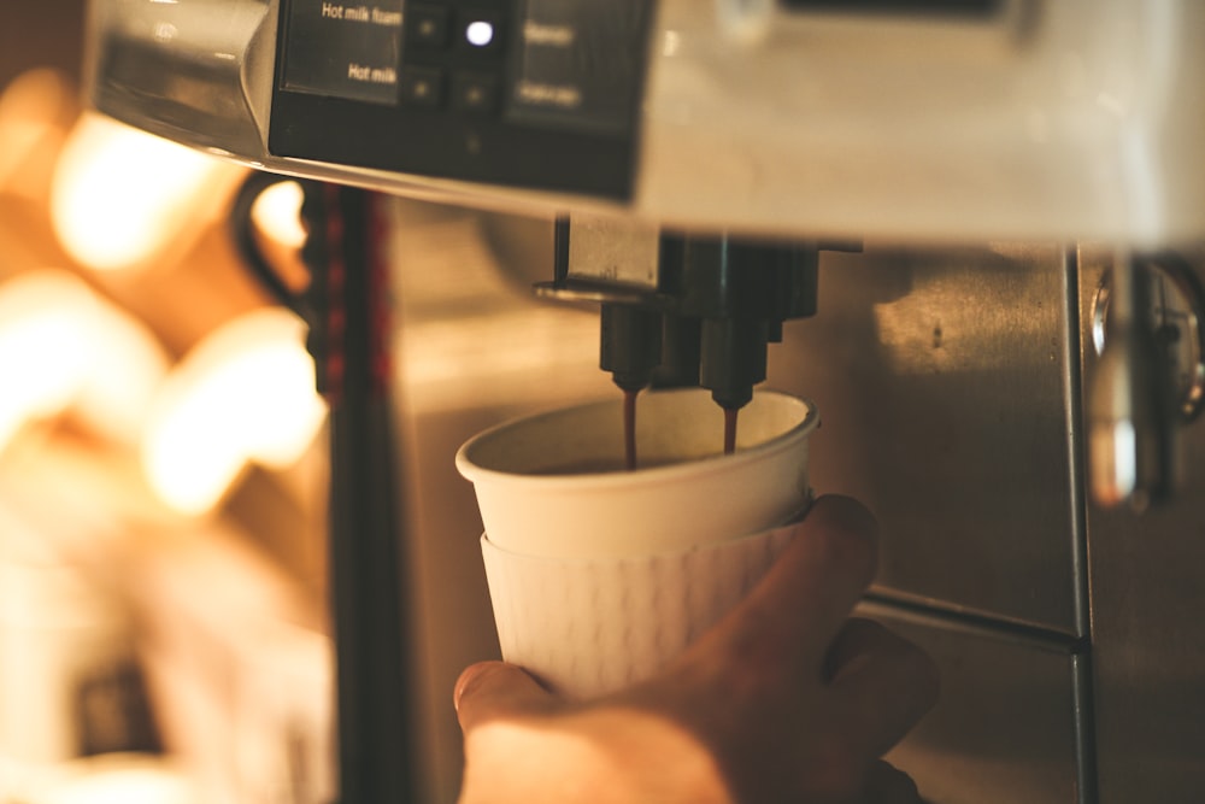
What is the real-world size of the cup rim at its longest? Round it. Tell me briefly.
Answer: About 9 cm.
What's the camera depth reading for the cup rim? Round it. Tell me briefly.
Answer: Around 44 cm.
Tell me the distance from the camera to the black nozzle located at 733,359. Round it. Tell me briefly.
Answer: 46 cm.
